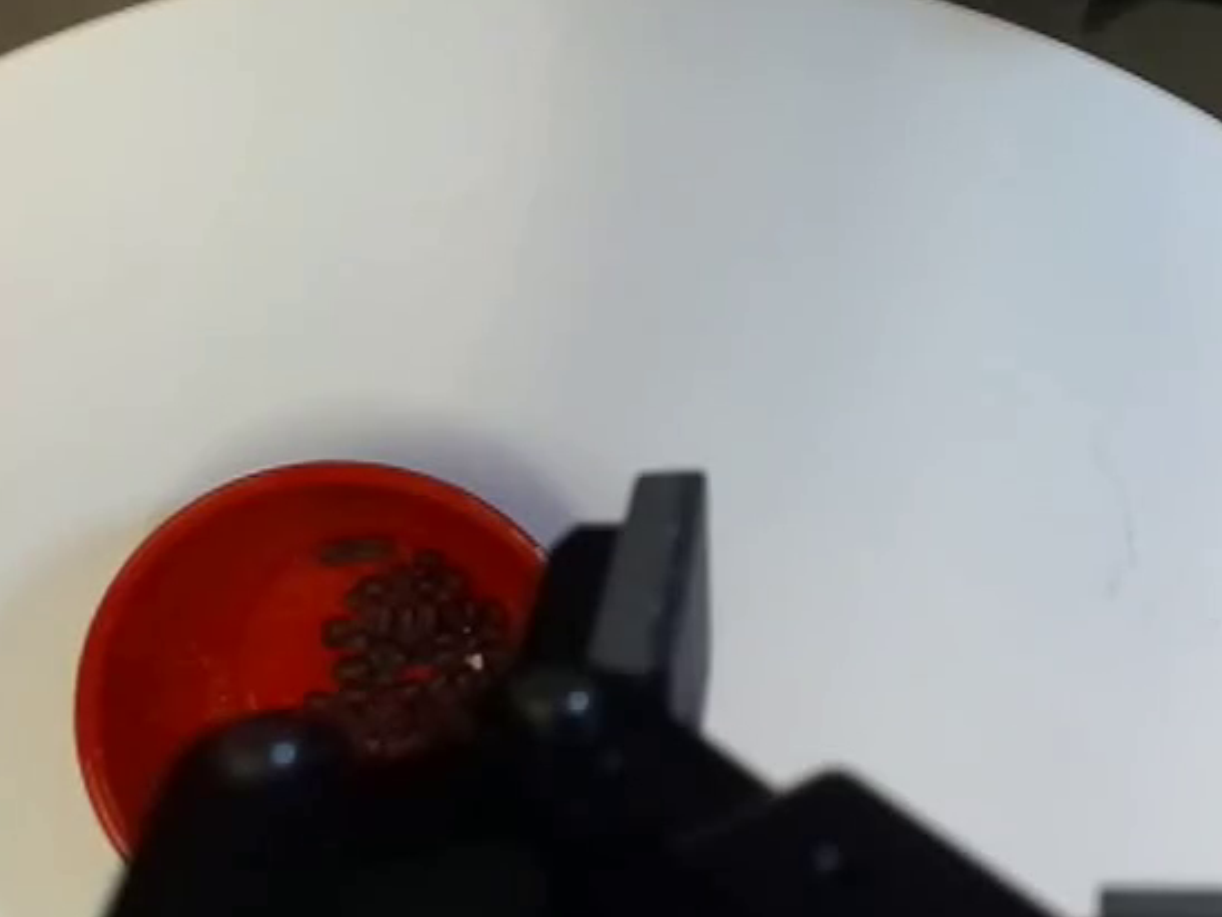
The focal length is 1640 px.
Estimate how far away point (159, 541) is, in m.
0.497
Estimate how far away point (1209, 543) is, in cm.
57.5
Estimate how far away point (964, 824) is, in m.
0.580
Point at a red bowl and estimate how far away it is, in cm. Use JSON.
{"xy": [208, 657], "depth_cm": 53.3}
